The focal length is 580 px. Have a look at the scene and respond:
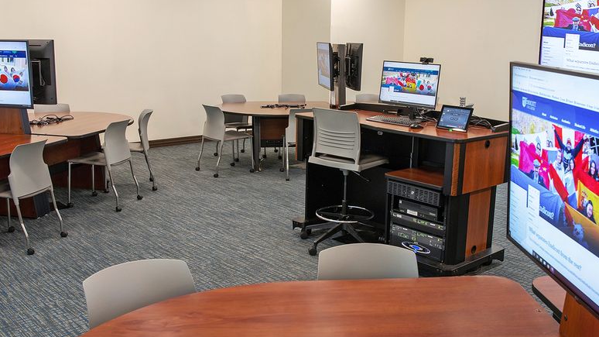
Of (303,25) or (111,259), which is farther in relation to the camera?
(303,25)

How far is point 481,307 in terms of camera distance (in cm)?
185

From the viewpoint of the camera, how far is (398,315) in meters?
1.81

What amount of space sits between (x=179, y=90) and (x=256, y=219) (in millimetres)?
4131

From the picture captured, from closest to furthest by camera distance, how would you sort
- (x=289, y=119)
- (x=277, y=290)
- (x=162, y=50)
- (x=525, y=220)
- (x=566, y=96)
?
(x=566, y=96), (x=525, y=220), (x=277, y=290), (x=289, y=119), (x=162, y=50)

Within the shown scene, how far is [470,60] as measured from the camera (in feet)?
29.8

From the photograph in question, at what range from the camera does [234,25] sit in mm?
9412

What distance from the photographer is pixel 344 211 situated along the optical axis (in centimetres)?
498

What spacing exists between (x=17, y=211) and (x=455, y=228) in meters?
3.61

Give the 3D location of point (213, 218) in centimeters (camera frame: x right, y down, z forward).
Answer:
(-80, 47, 558)

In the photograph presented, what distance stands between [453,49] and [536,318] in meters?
8.13

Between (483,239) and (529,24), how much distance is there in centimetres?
503

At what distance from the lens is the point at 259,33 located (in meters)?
9.71

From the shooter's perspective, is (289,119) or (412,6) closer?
(289,119)

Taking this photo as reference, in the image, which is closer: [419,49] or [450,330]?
[450,330]

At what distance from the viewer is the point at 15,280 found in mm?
4216

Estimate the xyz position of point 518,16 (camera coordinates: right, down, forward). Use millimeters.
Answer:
(3252, -2257, 8370)

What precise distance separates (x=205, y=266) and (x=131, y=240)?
898 mm

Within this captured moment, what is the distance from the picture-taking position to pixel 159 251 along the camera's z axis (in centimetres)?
475

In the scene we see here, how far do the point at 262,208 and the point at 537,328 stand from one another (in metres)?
4.35

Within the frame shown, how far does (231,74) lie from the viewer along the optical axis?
9562 mm

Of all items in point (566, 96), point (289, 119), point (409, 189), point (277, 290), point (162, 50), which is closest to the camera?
point (566, 96)

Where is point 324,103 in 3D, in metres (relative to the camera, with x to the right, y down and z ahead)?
(0.34, -0.86, 7.66)
